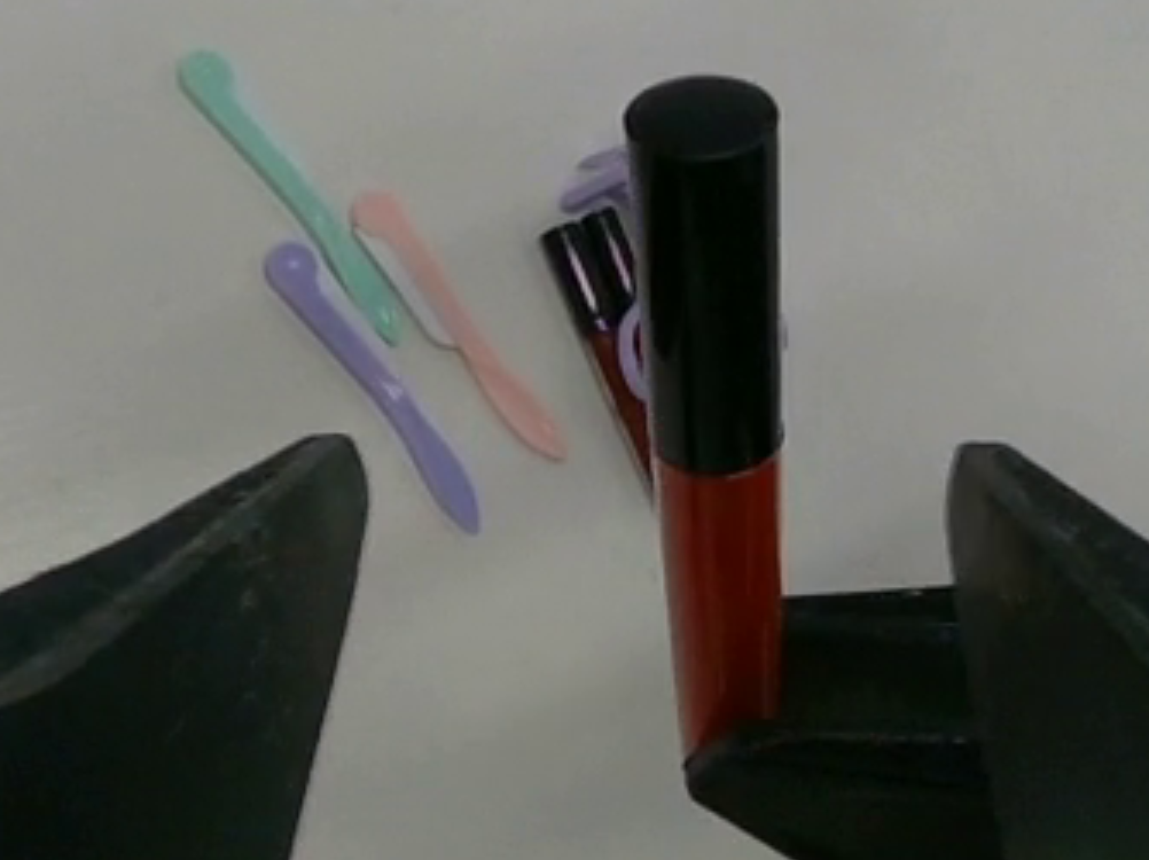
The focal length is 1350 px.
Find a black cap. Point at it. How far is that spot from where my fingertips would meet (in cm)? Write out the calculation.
Where the fingertips would meet: pixel (655, 467), depth ≈ 14.9 cm
Black cap: pixel (700, 135), depth ≈ 10.7 cm
Forward = object depth - fingertip depth = 10.7 - 14.9 = -4.2 cm
Right of the fingertips ≈ 0.5 cm
Down from the fingertips ≈ -3.1 cm
Straight-line distance = √(forward² + right² + down²) = √((-4.2)² + 0.5² + (-3.1)²) = 5.2 cm
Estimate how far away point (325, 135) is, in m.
0.42
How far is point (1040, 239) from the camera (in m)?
0.58
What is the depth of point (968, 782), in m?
0.15
